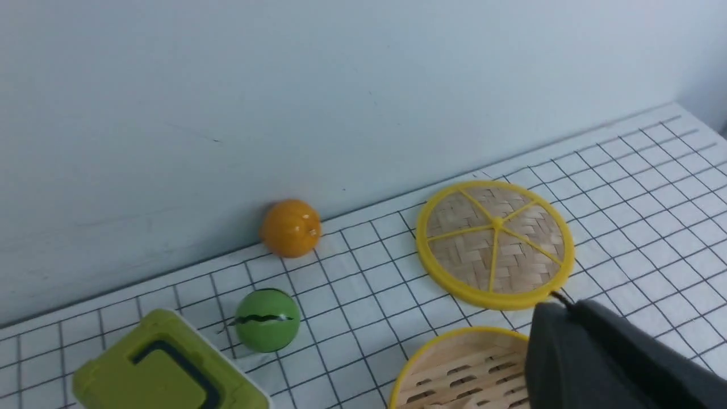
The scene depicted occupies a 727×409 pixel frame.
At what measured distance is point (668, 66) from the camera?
846mm

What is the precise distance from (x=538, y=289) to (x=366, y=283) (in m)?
0.230

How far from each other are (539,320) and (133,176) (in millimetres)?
565

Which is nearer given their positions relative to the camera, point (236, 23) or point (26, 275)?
point (236, 23)

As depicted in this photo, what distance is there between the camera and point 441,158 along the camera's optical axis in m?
0.784

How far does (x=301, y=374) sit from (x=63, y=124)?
0.374 meters

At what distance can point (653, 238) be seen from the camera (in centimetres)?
76.8

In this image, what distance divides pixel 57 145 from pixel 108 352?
224mm

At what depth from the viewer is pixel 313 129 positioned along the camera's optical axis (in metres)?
0.640

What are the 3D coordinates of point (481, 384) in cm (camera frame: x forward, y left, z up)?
(58.8, -13.2, -19.8)

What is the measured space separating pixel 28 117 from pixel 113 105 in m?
0.074

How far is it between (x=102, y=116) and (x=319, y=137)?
24.6 cm

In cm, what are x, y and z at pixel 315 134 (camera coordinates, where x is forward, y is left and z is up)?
(64.7, 6.4, 9.7)

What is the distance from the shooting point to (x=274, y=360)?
0.631 meters

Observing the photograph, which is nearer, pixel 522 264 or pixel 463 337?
pixel 463 337

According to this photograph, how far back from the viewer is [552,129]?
848mm

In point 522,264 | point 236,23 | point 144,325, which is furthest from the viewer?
point 522,264

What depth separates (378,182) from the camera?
767 mm

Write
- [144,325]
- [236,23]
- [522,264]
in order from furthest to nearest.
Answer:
[522,264]
[144,325]
[236,23]

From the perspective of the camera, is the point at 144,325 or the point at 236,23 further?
the point at 144,325

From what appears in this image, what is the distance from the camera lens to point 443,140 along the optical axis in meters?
0.755

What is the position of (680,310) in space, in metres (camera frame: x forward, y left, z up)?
(0.689, -0.419, -0.133)

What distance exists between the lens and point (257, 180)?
0.664 metres
